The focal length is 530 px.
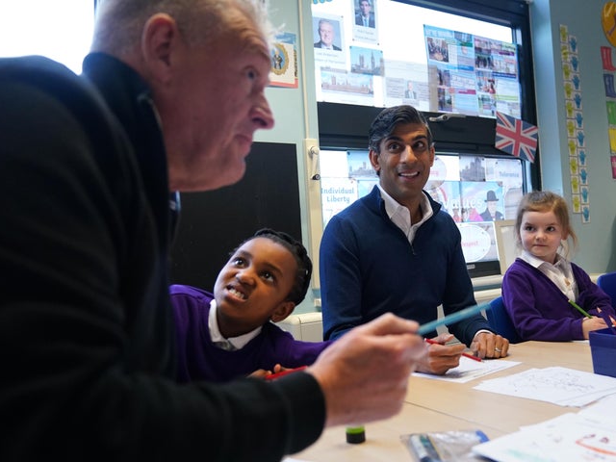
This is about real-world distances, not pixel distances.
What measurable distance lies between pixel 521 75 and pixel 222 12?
11.3 ft

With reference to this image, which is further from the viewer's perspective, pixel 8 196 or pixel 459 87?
pixel 459 87

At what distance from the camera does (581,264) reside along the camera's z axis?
3505 mm

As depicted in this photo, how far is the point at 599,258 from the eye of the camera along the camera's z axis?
359cm

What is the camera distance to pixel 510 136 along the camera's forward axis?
347 centimetres

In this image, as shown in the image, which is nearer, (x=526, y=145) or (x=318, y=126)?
(x=318, y=126)

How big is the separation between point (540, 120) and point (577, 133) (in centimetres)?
26

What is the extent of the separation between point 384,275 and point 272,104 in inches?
39.8

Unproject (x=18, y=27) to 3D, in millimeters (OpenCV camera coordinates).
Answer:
(-1085, -764, 2016)

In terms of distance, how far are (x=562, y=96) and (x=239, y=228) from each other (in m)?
2.51

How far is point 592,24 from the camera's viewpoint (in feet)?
12.0

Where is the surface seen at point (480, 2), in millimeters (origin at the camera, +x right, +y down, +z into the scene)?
(1114, -1474, 3387)

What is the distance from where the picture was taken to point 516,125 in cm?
350

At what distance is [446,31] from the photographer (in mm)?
3245

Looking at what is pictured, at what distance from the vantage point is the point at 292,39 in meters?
2.46

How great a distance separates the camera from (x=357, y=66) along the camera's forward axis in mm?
2871

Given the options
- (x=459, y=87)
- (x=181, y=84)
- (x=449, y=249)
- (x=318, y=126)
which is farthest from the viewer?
(x=459, y=87)

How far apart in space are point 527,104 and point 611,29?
0.85 metres

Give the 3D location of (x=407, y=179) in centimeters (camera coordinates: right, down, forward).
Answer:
(36, -18, 188)

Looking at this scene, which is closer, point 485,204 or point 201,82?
point 201,82

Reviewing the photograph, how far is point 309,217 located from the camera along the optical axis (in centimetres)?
249

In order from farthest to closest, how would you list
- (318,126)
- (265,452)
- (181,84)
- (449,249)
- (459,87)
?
(459,87) → (318,126) → (449,249) → (181,84) → (265,452)

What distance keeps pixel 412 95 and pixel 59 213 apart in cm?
290
